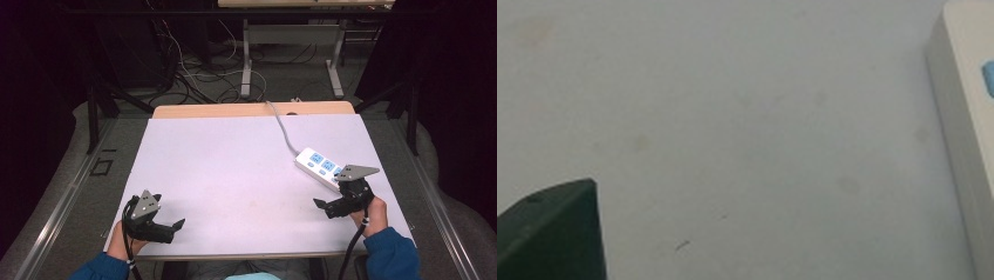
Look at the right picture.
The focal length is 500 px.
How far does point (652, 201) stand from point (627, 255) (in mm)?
24

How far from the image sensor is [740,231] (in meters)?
0.190

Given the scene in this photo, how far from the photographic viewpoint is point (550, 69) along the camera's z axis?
23.6 cm

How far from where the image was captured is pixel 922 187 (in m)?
0.199

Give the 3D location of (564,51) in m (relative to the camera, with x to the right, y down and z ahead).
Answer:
(-0.084, -0.041, 0.243)

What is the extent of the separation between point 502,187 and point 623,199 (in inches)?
1.88

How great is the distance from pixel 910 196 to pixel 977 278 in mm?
40

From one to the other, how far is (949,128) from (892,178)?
1.30 inches

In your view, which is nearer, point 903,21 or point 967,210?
point 967,210

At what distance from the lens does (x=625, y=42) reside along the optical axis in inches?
9.67

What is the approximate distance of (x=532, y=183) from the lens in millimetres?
203

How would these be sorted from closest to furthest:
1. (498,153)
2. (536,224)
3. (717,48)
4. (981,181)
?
(536,224), (981,181), (498,153), (717,48)

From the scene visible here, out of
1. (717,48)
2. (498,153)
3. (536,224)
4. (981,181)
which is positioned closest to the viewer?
(536,224)

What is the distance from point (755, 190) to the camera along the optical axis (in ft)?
0.655

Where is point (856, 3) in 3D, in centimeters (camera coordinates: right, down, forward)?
(5.9, -7.2, 26.0)

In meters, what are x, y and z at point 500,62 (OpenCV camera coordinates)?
(-0.111, -0.035, 0.239)

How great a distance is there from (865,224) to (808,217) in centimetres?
2.3

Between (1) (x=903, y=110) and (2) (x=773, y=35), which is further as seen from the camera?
(2) (x=773, y=35)

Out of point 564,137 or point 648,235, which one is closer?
point 648,235

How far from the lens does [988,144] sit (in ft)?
0.575

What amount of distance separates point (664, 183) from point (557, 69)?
8.0cm

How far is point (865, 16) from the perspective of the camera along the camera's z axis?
0.254 m

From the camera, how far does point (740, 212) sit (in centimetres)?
19.4
